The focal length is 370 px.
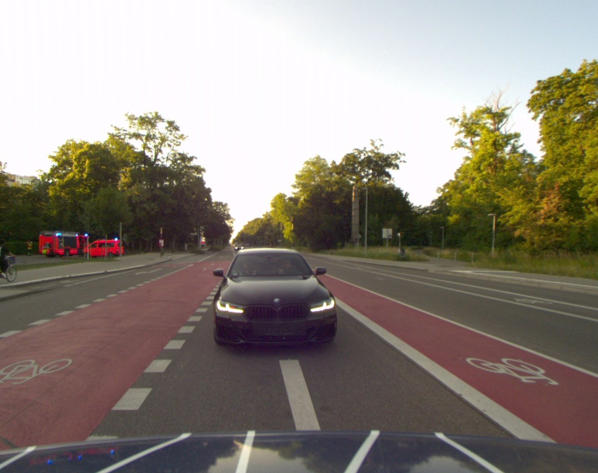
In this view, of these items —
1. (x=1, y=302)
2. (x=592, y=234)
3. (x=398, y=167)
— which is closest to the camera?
(x=1, y=302)

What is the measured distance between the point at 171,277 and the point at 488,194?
114 ft

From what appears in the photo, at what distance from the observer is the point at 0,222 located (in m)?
57.7

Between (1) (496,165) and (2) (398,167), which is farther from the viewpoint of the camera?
(2) (398,167)

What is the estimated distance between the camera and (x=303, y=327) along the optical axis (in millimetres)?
5018

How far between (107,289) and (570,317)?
47.3ft

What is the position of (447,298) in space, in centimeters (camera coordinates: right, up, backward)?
(457, -197, -1223)

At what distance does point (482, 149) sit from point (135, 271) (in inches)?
1752

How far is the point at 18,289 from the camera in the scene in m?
13.3

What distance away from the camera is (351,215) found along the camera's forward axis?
68460 millimetres

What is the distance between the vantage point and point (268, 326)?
4.96 meters

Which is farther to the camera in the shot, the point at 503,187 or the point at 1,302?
the point at 503,187

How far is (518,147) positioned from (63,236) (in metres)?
64.2

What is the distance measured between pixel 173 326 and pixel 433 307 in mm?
6838

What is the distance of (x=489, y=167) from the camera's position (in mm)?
50252

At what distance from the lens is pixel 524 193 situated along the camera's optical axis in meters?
33.2

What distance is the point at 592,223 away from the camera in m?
27.2

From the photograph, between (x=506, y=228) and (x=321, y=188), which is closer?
(x=506, y=228)

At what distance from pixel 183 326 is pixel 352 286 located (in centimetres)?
867

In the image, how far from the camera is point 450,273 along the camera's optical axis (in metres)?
22.7

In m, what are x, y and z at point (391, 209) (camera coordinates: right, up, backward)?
(15.01, 4.49, -64.89)

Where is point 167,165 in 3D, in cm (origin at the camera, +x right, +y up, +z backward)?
(-2025, 1066, -5344)

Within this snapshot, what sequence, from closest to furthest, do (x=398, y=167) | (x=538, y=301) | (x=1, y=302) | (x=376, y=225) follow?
1. (x=1, y=302)
2. (x=538, y=301)
3. (x=376, y=225)
4. (x=398, y=167)
